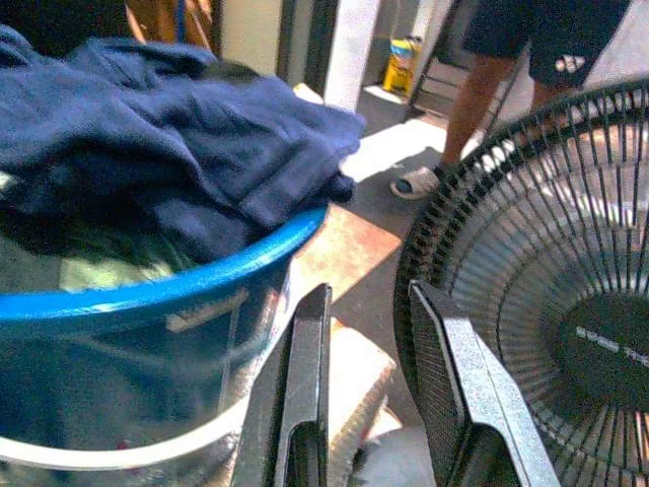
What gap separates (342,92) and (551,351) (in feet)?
3.478

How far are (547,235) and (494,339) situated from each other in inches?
3.54

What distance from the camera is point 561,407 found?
0.298 m

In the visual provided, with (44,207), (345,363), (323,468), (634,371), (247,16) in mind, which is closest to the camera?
(323,468)

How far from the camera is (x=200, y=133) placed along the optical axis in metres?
0.252

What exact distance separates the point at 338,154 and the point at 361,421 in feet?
1.304

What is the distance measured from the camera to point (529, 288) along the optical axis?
0.306 m

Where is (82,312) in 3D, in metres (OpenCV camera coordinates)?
(-0.097, 0.030, 0.164)

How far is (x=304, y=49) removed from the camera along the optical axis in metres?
1.054

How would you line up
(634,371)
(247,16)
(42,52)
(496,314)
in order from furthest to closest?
(247,16) > (42,52) > (496,314) > (634,371)

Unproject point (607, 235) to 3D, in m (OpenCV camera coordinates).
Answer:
(0.191, -0.002, 0.275)

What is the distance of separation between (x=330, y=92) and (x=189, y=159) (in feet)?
3.324

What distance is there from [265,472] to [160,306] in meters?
0.130

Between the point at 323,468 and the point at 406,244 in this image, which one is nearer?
the point at 323,468

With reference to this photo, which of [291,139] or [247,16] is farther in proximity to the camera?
[247,16]

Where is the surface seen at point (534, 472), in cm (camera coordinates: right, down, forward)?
(3.3, 3.6, 6.4)

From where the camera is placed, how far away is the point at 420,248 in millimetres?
350

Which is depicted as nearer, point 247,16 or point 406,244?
point 406,244

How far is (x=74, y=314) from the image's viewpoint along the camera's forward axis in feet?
0.536

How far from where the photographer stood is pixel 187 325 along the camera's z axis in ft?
0.684

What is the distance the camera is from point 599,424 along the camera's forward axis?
0.937 feet

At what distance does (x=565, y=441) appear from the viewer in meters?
0.299

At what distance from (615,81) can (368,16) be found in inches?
41.38
